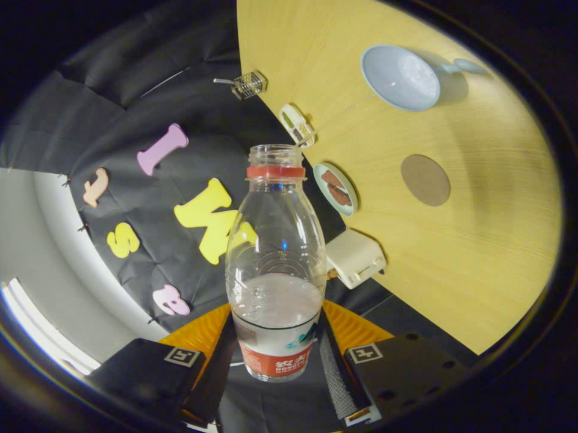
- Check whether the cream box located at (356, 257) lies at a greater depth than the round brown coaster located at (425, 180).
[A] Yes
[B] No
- [A]
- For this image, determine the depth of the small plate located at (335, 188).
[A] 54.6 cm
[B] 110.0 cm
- [A]
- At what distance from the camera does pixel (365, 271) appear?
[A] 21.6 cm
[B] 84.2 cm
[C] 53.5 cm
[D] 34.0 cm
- [C]
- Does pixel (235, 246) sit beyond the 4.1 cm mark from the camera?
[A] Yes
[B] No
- [A]
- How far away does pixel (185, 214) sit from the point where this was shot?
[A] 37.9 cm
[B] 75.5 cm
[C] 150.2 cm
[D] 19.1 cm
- [B]
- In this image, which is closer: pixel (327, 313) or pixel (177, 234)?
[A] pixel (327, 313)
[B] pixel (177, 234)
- [A]
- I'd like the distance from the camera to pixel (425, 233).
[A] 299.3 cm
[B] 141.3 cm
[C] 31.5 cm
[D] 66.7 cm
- [C]
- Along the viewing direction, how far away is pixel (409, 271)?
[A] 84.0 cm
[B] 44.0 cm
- [B]
